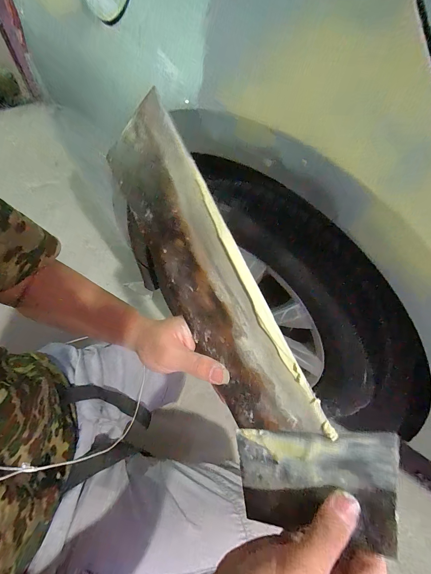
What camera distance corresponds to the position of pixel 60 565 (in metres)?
0.324

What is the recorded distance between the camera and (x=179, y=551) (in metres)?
0.336

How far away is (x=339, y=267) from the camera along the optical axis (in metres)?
0.385

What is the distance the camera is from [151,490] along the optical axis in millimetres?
394

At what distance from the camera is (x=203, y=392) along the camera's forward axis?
31.27 inches

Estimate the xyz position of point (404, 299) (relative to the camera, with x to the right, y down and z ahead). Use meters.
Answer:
(0.216, 0.015, 0.302)

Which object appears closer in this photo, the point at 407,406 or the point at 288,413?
the point at 288,413

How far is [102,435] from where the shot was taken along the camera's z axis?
0.463 m

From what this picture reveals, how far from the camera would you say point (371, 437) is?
19.2 cm

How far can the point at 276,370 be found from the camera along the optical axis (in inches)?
8.79

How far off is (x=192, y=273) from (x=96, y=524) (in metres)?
0.372

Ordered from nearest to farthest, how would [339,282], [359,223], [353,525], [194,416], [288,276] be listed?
[353,525] < [359,223] < [339,282] < [288,276] < [194,416]

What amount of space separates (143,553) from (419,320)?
445 mm

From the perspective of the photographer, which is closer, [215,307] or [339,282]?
[215,307]

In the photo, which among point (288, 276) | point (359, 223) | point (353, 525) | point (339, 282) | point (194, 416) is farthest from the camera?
point (194, 416)

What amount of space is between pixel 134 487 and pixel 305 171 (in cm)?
49.2

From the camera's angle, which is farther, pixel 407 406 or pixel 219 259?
pixel 407 406

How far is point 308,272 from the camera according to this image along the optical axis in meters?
0.416

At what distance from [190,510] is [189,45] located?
23.38 inches

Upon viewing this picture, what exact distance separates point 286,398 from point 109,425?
0.399 metres

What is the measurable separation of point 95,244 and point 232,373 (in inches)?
55.65

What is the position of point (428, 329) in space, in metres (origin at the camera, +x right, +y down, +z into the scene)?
(0.243, 0.048, 0.299)

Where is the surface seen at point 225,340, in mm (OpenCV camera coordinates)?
(10, 50, 246)
